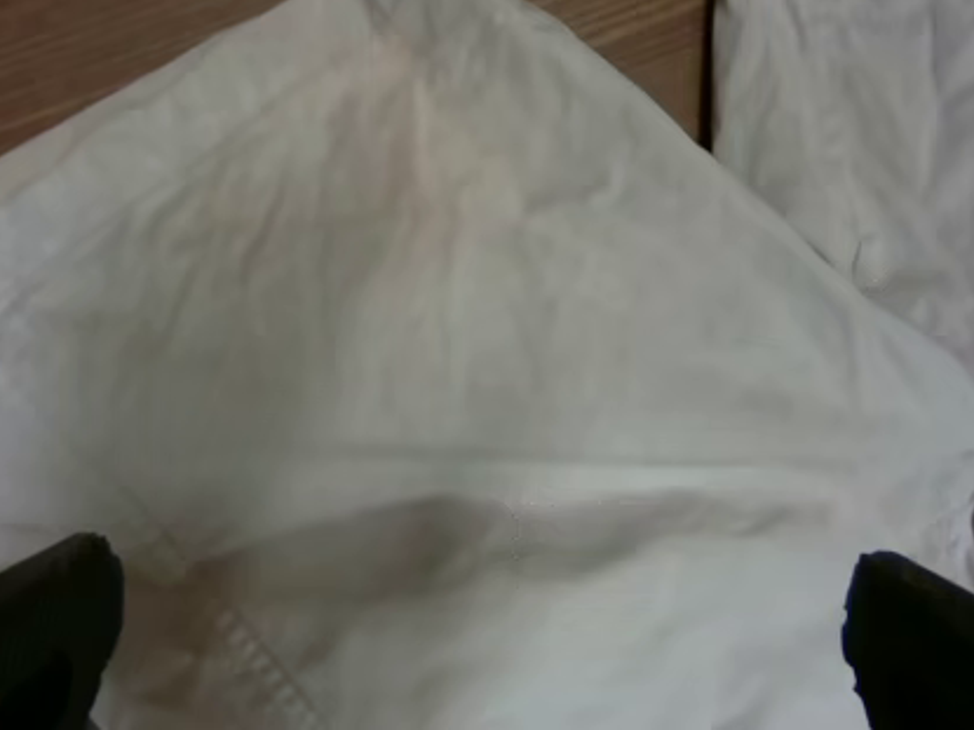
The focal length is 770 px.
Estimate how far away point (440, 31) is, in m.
0.281
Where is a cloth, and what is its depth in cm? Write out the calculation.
Position in the image: (362, 329)
Edges: (116, 658), (784, 226)
Size in the image = √((784 − 116)² + (658 − 226)²) = 796 px
Real size ≈ 29.2 cm
Distance = focal length × real size / size in the image = 770 × 29.2 / 796 = 28.2 cm
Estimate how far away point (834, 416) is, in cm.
30.9
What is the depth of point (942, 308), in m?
0.320
